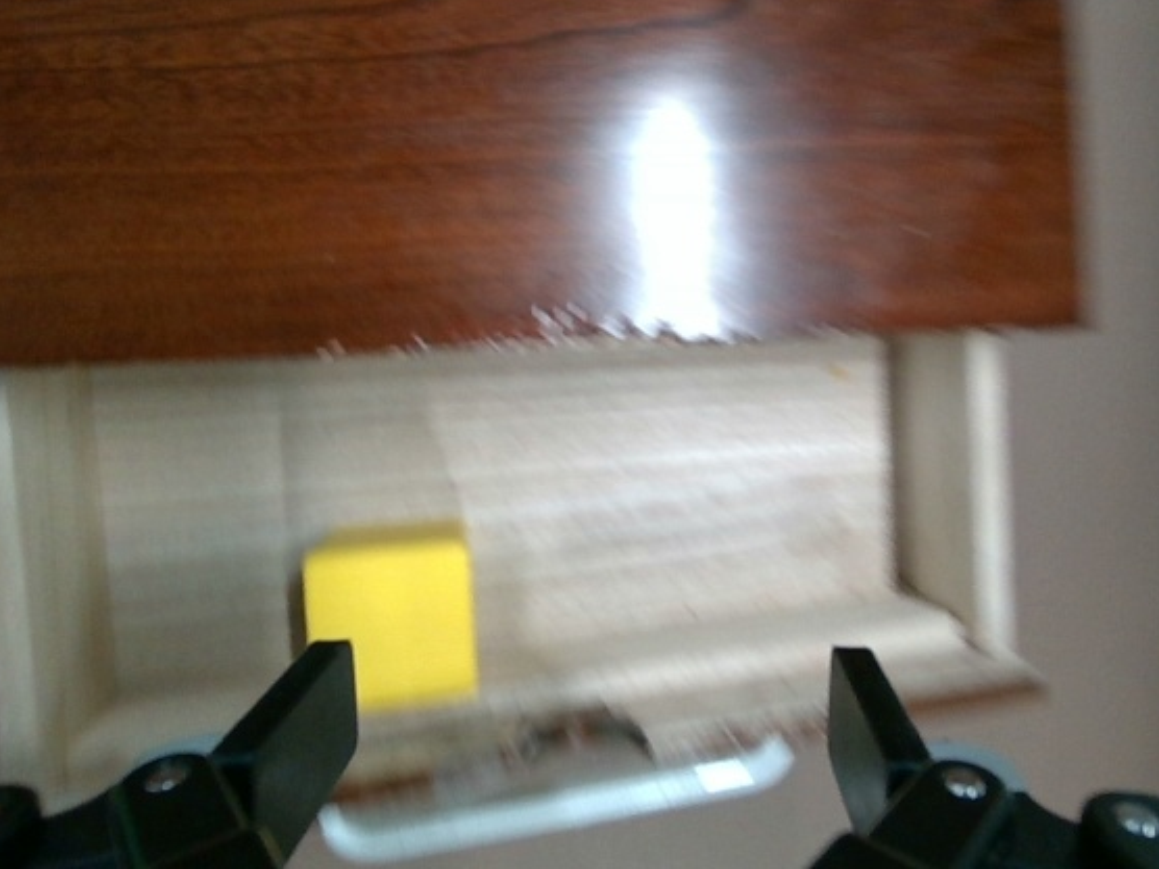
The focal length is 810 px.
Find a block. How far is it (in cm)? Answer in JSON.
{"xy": [388, 613], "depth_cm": 26.6}
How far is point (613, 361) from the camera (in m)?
0.315
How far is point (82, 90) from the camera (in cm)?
19.8
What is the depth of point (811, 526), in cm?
33.4
